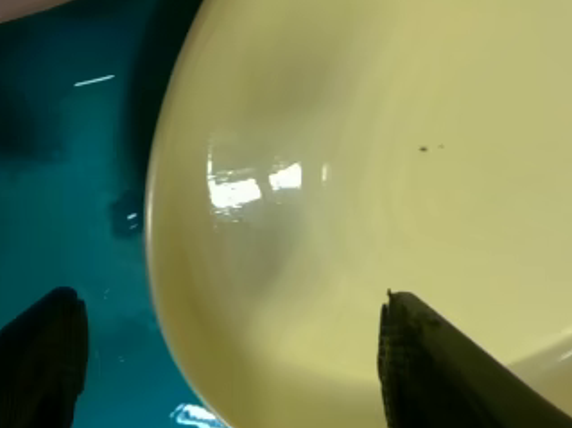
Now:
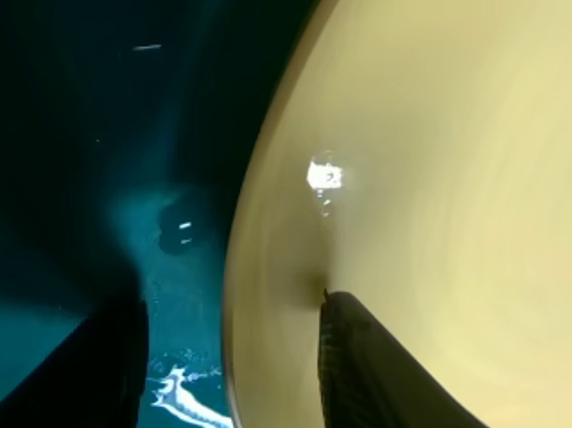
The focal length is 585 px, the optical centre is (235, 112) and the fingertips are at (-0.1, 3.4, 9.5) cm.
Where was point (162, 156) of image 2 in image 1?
[107, 163]
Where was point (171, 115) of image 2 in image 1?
[110, 130]
